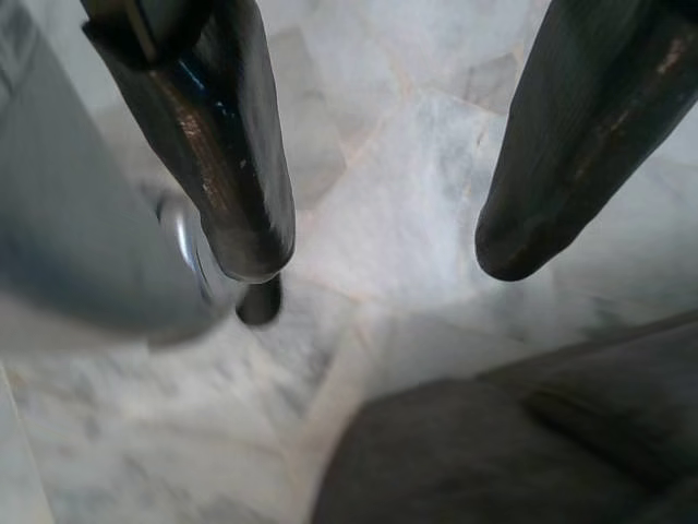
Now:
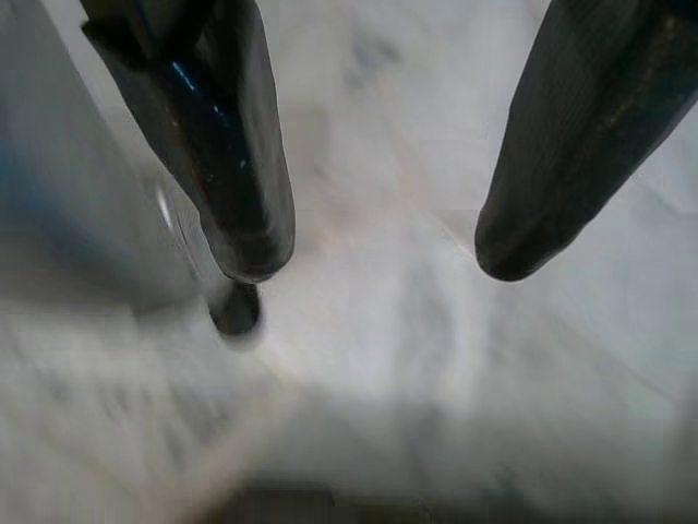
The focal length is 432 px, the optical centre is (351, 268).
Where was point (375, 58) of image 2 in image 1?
out of view
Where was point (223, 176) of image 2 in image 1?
on the gripper
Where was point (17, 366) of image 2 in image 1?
[121, 374]
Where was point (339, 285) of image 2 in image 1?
[379, 191]
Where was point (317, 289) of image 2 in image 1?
[360, 203]
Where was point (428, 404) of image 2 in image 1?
hidden
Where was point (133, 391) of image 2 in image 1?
[230, 359]
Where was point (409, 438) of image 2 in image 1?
[499, 309]
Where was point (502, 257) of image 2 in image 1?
on the gripper
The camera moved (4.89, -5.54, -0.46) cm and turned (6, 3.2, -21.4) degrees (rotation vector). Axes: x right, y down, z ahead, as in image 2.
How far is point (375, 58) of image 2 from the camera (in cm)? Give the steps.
In image 1: out of view, so can't triangulate
Depth by eye ≈ 66.3 cm
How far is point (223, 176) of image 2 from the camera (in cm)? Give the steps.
In image 1: it moves with the camera, so can't triangulate
Depth by eye ≈ 6.2 cm
